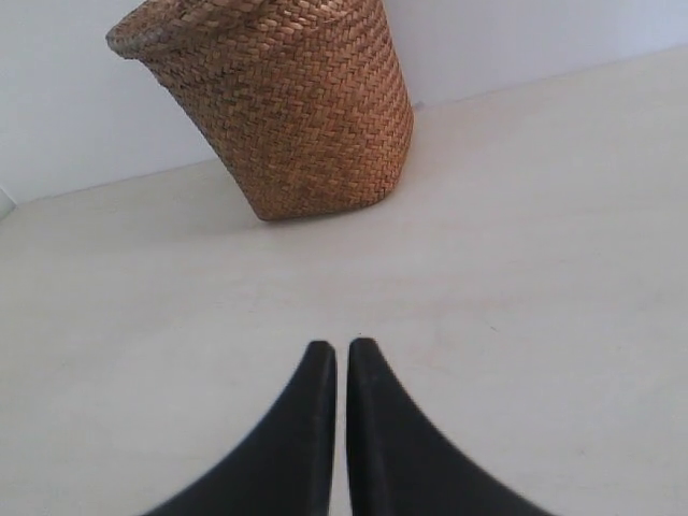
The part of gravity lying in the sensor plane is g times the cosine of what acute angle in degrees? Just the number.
34
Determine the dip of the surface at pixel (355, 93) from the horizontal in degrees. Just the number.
84
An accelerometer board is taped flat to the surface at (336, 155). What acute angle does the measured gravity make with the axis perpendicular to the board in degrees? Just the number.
82
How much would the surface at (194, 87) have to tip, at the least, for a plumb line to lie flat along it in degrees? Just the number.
14
